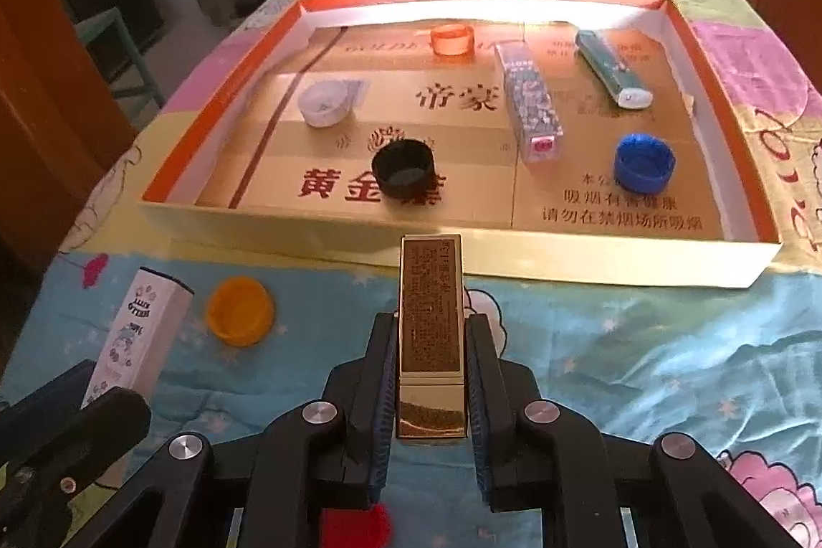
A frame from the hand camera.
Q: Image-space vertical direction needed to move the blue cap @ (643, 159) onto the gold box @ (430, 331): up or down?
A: down
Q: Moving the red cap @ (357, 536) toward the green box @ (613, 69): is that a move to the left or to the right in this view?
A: right
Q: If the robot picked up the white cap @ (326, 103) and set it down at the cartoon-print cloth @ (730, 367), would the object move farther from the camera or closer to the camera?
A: closer
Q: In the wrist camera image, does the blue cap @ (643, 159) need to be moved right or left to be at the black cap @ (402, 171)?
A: left
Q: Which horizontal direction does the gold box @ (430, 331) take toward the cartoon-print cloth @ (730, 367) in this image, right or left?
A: right
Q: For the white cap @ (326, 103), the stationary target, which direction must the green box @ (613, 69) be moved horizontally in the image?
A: left
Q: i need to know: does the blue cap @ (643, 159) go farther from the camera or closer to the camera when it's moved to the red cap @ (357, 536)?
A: closer
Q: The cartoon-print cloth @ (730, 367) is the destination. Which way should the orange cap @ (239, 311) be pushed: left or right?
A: right
